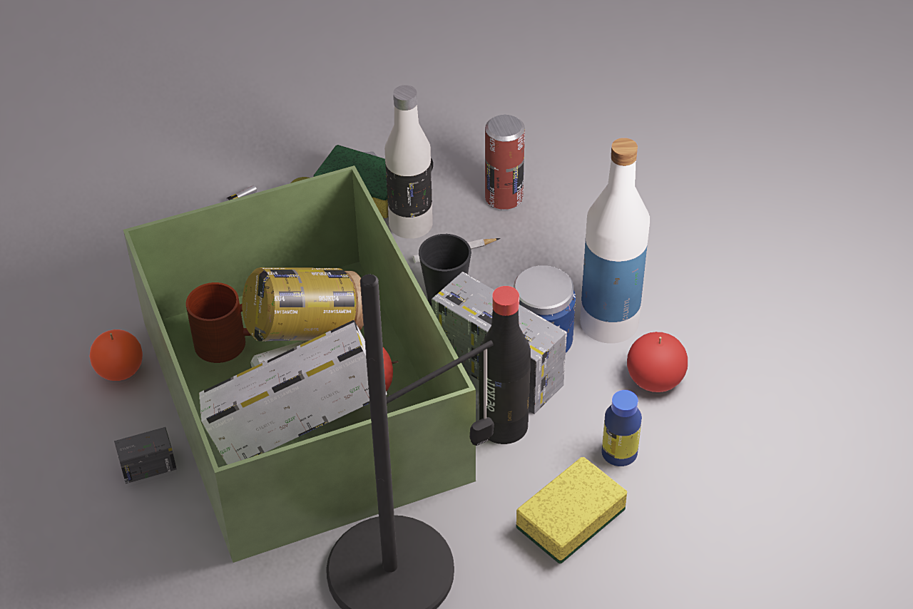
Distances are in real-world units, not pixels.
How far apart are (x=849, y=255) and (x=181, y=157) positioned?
945 millimetres

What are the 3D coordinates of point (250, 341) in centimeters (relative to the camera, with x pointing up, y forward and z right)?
(-4.8, 206.0, -26.4)

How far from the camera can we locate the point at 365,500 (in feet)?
6.066

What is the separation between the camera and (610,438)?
189.2cm

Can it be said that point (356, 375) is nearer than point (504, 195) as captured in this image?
Yes

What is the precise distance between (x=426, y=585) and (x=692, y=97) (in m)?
0.939

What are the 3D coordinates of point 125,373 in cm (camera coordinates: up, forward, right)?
(-8.5, 199.3, -41.0)

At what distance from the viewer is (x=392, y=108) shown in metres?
2.374

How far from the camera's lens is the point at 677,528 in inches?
73.20

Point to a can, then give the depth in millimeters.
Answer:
(504, 162), 2154 millimeters

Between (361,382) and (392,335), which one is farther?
(392,335)

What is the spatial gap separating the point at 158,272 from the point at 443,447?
0.456 m

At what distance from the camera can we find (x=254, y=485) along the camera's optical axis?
175.1 centimetres

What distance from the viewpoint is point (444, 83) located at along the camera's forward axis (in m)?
2.412

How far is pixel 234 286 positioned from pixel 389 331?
0.213 metres

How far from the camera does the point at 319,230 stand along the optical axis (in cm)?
208.6

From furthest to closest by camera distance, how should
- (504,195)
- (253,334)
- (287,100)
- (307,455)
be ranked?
(287,100) > (504,195) > (253,334) > (307,455)

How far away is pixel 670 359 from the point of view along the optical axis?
6.405ft
